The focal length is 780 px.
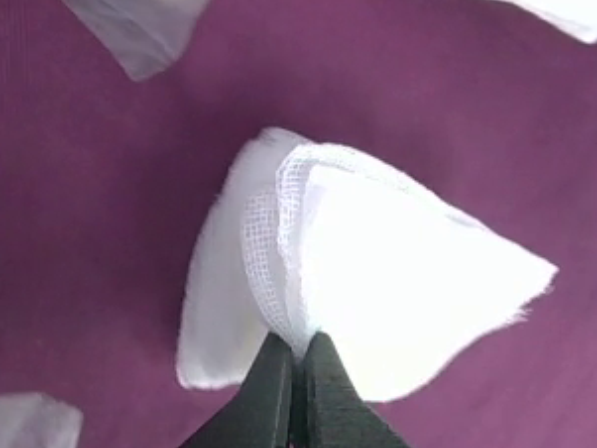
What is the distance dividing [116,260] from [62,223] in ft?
0.046

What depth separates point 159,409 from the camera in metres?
0.170

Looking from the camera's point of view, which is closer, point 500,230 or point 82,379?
point 82,379

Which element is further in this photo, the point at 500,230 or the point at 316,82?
the point at 500,230

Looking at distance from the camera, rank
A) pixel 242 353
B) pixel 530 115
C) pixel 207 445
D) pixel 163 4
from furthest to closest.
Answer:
pixel 530 115 → pixel 242 353 → pixel 163 4 → pixel 207 445

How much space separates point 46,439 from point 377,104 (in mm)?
94

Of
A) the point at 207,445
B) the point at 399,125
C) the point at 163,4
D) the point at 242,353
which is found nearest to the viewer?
the point at 207,445

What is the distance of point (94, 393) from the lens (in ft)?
0.520

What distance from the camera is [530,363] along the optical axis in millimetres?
247

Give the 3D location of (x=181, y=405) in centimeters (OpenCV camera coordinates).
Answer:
(-2.6, 4.1, 17.3)

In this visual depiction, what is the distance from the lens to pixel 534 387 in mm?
255

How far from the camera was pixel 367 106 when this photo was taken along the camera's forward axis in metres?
0.165

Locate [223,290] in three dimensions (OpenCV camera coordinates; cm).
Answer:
(-1.4, 1.3, 14.7)

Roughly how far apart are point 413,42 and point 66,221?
0.263ft

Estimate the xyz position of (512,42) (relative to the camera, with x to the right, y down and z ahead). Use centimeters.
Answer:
(5.0, -4.2, 18.0)

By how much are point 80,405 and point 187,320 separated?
28mm

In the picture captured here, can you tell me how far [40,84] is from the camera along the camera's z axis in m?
0.126

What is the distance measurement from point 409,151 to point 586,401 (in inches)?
6.02

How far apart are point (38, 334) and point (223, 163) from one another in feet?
0.156

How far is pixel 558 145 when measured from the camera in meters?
0.206

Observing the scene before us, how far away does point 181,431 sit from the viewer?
0.579ft

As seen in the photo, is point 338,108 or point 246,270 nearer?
point 246,270

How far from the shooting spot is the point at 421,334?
150 mm
